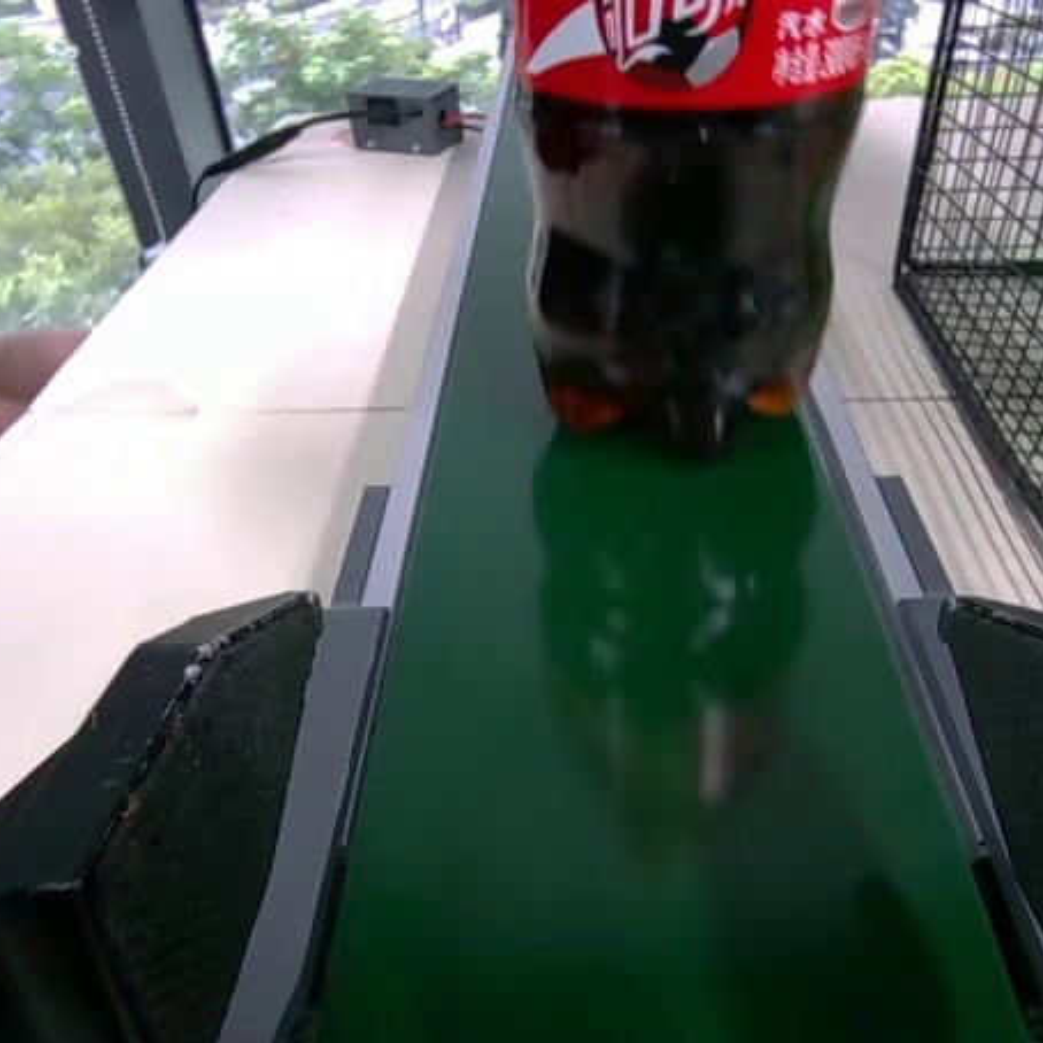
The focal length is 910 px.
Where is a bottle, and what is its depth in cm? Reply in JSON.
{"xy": [685, 125], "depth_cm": 14.9}
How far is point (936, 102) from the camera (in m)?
0.352
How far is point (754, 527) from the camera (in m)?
0.164
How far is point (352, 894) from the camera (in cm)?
11.0
